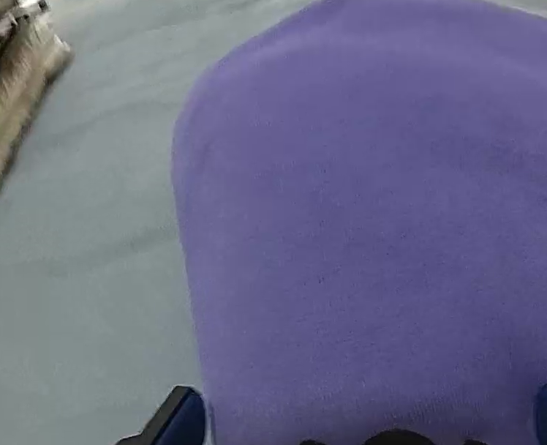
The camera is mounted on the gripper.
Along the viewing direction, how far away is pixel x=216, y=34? About 45.1 centimeters from the camera.
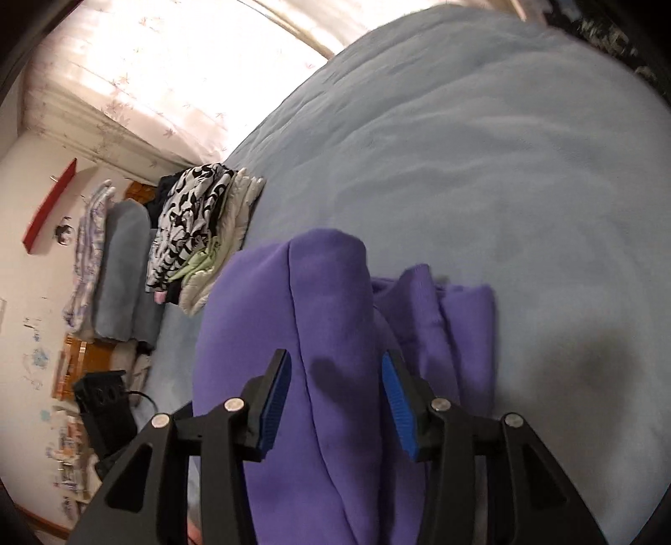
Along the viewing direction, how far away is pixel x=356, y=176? About 32.1 centimeters from the camera.
